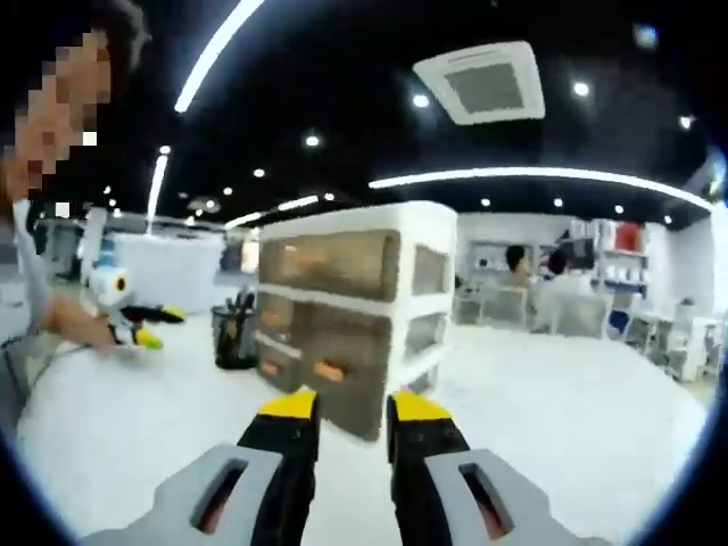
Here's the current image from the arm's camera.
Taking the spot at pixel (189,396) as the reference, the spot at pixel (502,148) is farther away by 202.1cm.
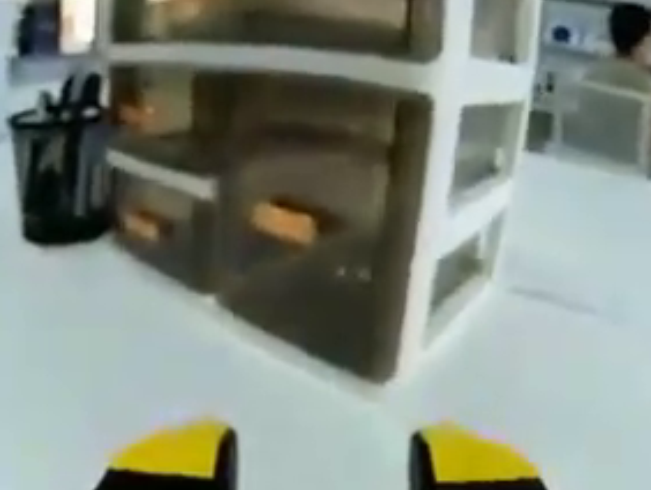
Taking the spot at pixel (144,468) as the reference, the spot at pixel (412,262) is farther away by 10.6cm.
